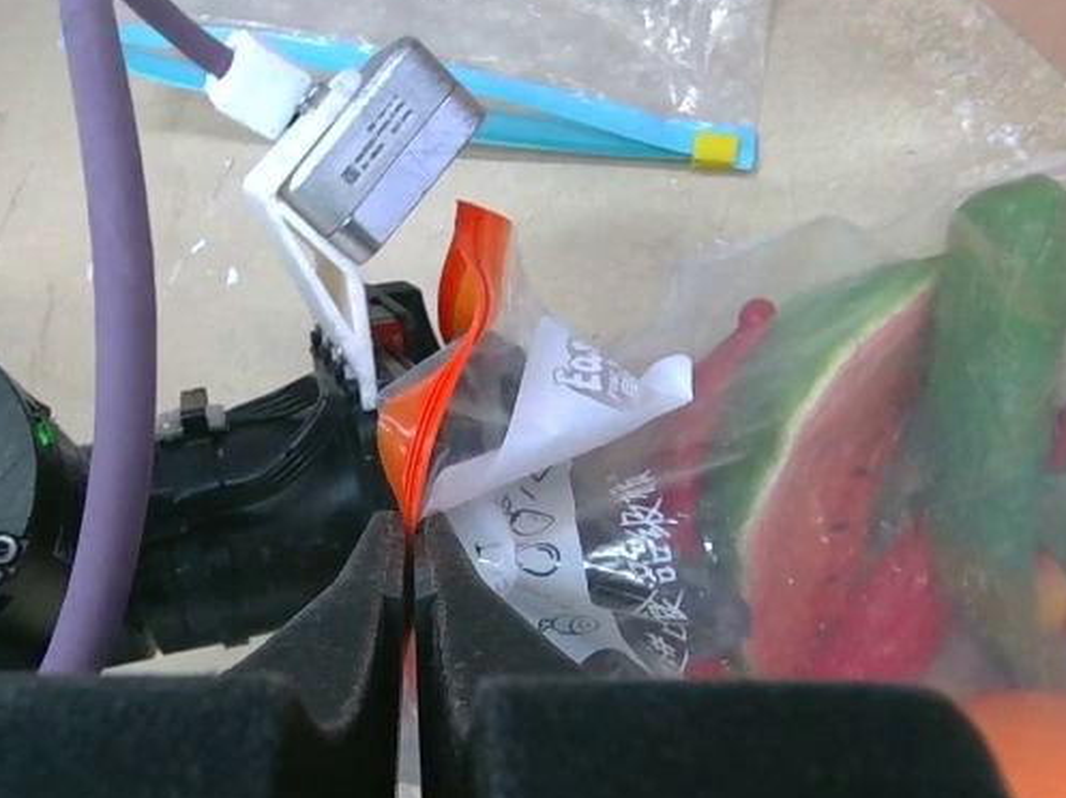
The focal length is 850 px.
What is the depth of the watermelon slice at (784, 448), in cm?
22.9
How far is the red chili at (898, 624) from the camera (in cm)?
22.3
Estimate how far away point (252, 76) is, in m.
0.187
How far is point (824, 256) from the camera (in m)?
0.279
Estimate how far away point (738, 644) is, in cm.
23.7
